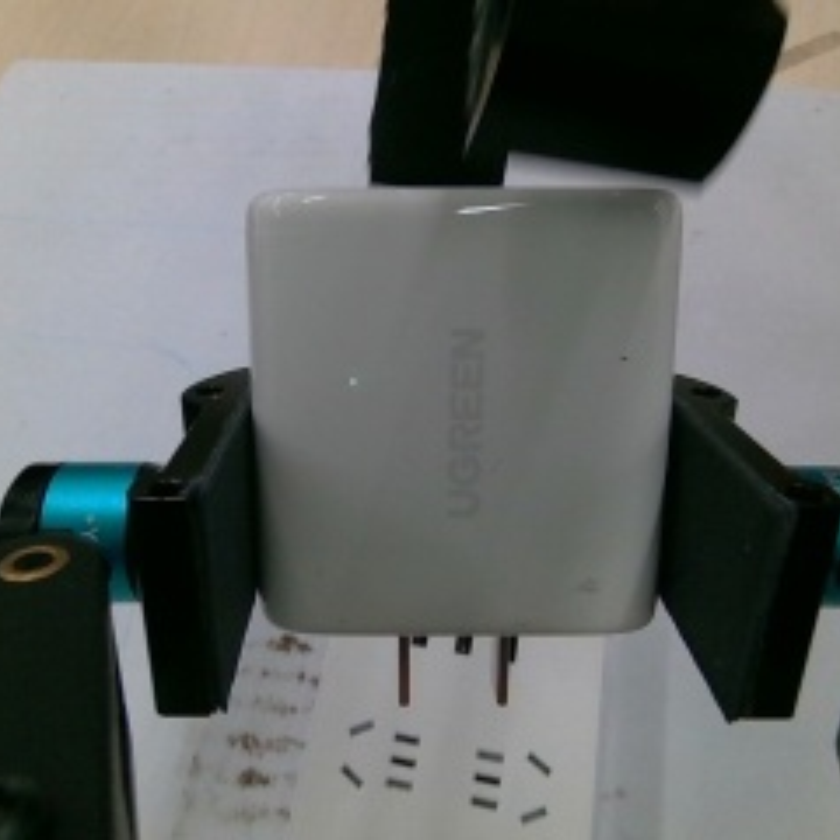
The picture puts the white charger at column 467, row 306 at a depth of 8.5 cm.
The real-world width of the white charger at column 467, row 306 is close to 4.7 cm.
